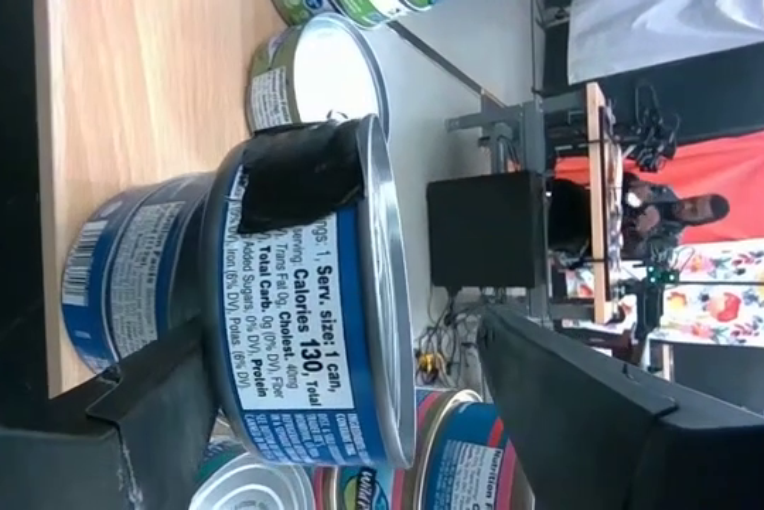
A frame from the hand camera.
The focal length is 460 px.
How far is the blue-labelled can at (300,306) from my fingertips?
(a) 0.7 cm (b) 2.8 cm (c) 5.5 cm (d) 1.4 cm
b
